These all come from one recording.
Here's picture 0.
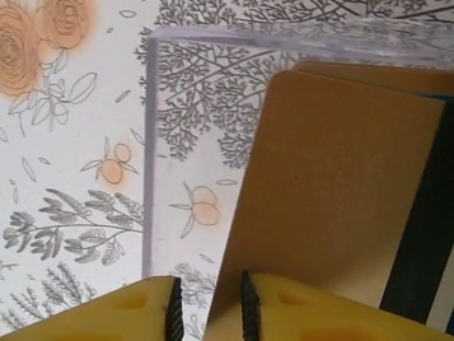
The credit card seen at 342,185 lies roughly 3 centimeters from the fingertips.
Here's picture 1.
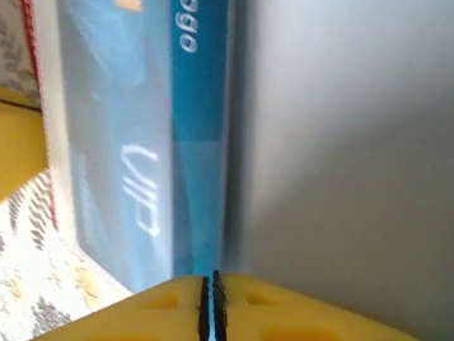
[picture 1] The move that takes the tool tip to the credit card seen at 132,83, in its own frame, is 2 centimeters to the left, 3 centimeters up and 2 centimeters forward.
